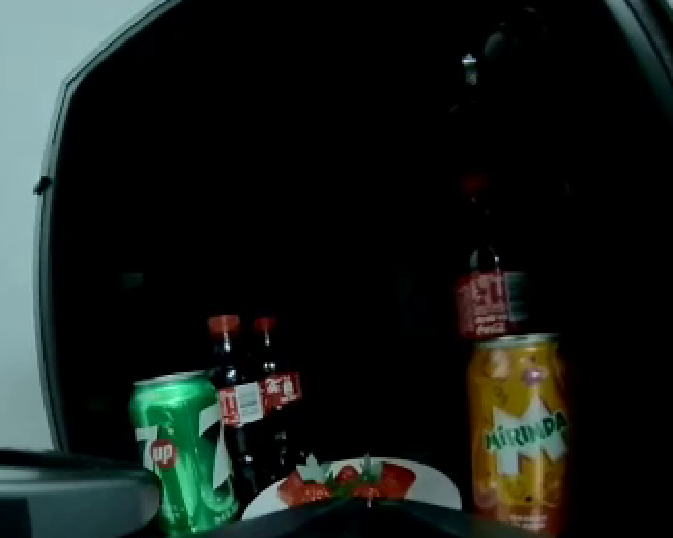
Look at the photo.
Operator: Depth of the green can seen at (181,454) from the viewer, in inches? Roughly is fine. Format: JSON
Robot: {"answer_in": 7}
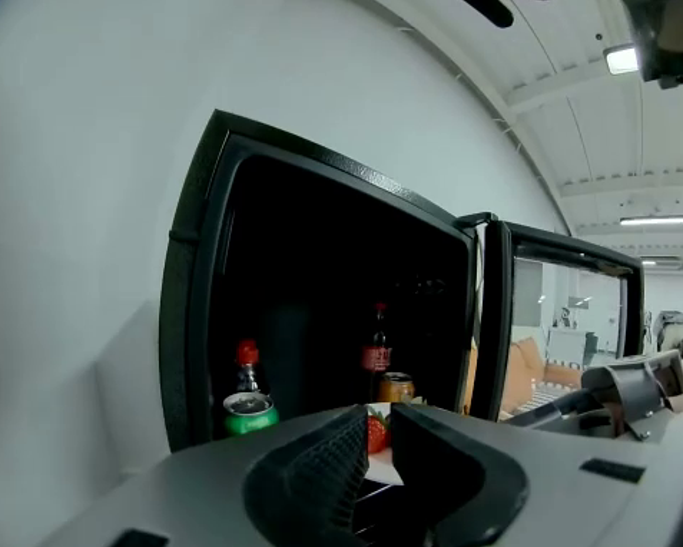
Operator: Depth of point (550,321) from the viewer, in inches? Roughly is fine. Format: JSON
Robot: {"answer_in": 79}
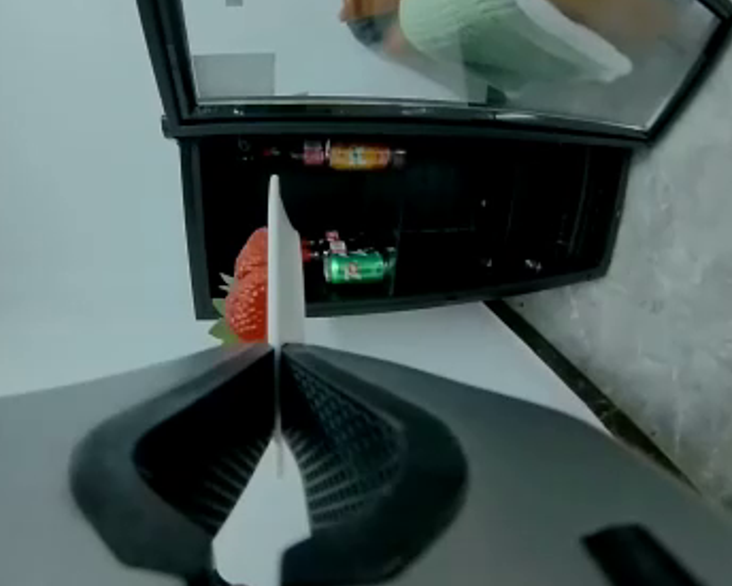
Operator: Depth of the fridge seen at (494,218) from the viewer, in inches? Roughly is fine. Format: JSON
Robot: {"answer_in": 36}
